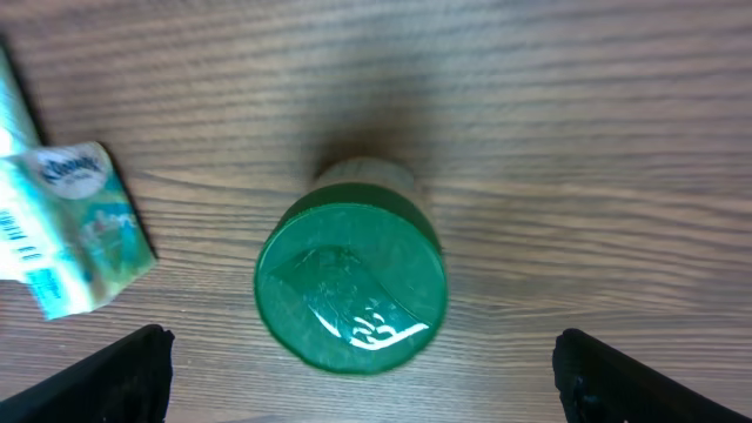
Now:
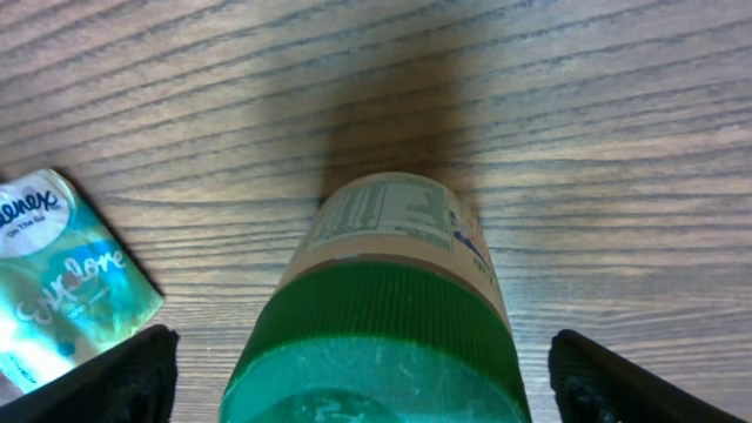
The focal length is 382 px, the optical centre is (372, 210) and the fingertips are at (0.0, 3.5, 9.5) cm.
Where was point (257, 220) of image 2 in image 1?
[250, 204]
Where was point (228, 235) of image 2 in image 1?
[224, 214]
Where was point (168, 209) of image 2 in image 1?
[181, 188]
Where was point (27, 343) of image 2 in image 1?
[62, 264]
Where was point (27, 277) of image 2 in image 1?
[72, 216]
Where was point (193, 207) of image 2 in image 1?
[202, 188]
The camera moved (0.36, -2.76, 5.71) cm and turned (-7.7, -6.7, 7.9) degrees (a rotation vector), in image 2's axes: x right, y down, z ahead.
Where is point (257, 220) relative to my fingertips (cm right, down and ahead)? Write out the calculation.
In image 1: (250, 204)
Lens distortion: small
With the camera's turn undone = (250, 204) rotated by (7.7, 6.7, -7.9) degrees = (294, 167)
Disparity in y = 167 - 220 = -53 px
Pixels from centre = 167 - 210 = -43 px
Depth = (focal length · move down - pixels from centre · move ahead) / disparity = (382 · (-2.76) - (-43) · 5.71) / (-53) = (-1054.32 - (-245.53)) / (-53) = -808.79 / (-53) = 15.3 cm
Right of the camera = (x - centre x) · depth / focal length = (257 - 372) · 15.3 / 382 = -4.6 cm
Down from the camera = (y - centre y) · depth / focal length = (220 - 210) · 15.3 / 382 = 0.4 cm
Offset = (right, down, depth) - fingertips = (-4.6, 0.4, 15.3) - (0.0, 3.5, 9.5) = (-4.6, -3.1, 5.8) cm
Between the fingers? no
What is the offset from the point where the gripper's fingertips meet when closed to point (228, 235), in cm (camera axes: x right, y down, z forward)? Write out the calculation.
In image 1: (224, 214)
Lens distortion: small
With the camera's turn undone = (224, 214) rotated by (7.7, 6.7, -7.9) degrees = (271, 180)
Disparity in y = 180 - 235 = -55 px
Pixels from centre = 180 - 210 = -30 px
Depth = (focal length · move down - pixels from centre · move ahead) / disparity = (382 · (-2.76) - (-30) · 5.71) / (-55) = (-1054.32 - (-171.3)) / (-55) = -883.02 / (-55) = 16.1 cm
Right of the camera = (x - centre x) · depth / focal length = (228 - 372) · 16.1 / 382 = -6.1 cm
Down from the camera = (y - centre y) · depth / focal length = (235 - 210) · 16.1 / 382 = 1.1 cm
Offset = (right, down, depth) - fingertips = (-6.1, 1.1, 16.1) - (0.0, 3.5, 9.5) = (-6.1, -2.4, 6.6) cm
Between the fingers? no
